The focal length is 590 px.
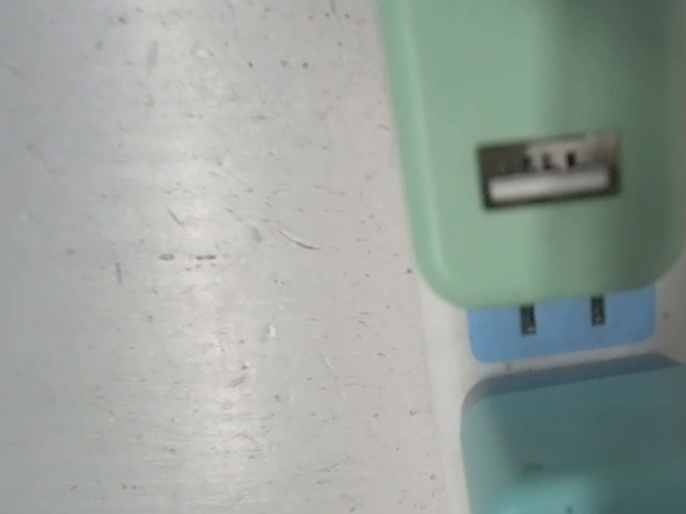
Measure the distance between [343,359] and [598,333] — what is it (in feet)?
0.202

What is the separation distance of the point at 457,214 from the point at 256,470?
100mm

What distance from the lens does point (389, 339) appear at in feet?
0.435

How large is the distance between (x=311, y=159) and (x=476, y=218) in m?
0.068

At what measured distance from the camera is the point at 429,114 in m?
0.064

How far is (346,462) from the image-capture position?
0.140 meters

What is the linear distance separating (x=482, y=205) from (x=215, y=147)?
7.8cm

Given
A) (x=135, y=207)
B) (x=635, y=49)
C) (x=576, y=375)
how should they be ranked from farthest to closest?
(x=135, y=207) > (x=576, y=375) > (x=635, y=49)

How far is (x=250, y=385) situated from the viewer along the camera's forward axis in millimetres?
140

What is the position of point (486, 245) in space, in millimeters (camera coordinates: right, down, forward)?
(16, -1, 65)

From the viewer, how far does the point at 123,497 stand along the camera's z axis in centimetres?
15.0

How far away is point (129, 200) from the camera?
0.446 feet

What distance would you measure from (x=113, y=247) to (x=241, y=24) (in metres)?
0.049

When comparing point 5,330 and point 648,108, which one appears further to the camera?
point 5,330

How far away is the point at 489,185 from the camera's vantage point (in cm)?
6.3

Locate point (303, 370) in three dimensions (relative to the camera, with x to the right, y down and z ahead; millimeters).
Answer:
(-8, 24, 137)

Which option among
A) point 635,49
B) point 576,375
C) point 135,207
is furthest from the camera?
point 135,207

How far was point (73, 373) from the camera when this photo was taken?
14.5 cm

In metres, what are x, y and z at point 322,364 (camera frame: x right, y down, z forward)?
(-0.004, 0.023, 0.136)

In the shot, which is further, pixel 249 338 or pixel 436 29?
pixel 249 338

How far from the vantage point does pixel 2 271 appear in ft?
0.468

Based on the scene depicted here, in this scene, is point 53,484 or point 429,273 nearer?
point 429,273
